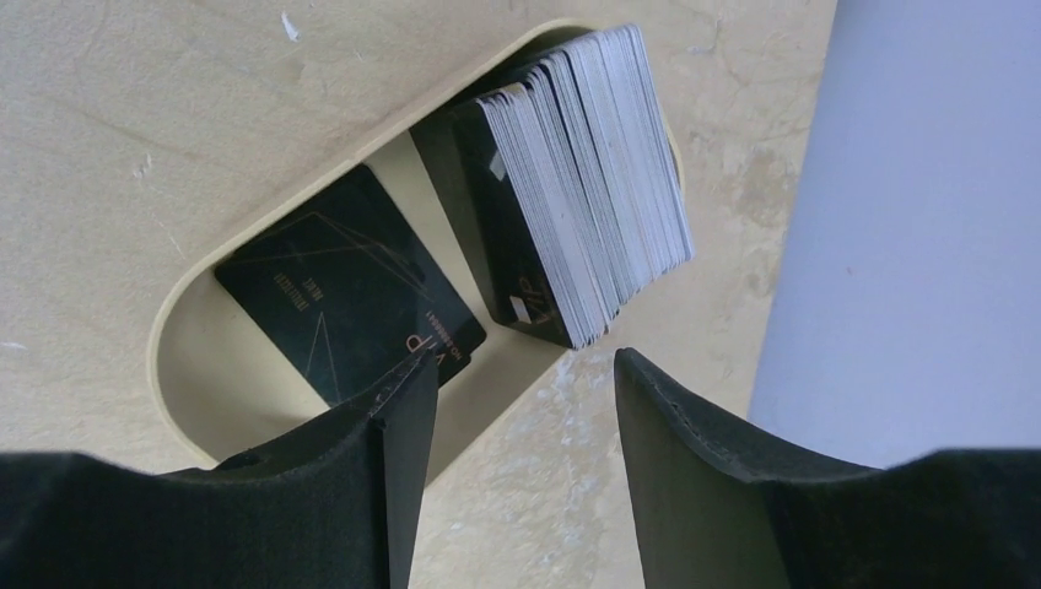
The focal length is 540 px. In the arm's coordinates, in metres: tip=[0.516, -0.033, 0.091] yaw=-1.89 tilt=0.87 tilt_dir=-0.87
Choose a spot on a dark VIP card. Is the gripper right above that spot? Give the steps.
Dark VIP card: pixel (338, 282)
Where the gripper would land: (428, 313)
Gap right in the picture ≈ -0.034 m
Gap up in the picture ≈ 0.015 m
Picture right, in the arm's axes = (cos(yaw), sin(yaw)) = (cos(-1.89), sin(-1.89)) = (-0.314, -0.949)
Picture up, in the arm's axes = (-sin(yaw), cos(yaw)) = (0.949, -0.314)
Move = gap right · picture right + gap up · picture up = -0.034 · (-0.314, -0.949) + 0.015 · (0.949, -0.314) = (0.025, 0.028) m
Goal = tip + move = (0.516, -0.033) + (0.025, 0.028) = (0.541, -0.005) m
Length of the move = √(0.025² + 0.028²) = 0.038 m
Lined up (within 0.02 m)? 0.038 ≥ 0.02, so no
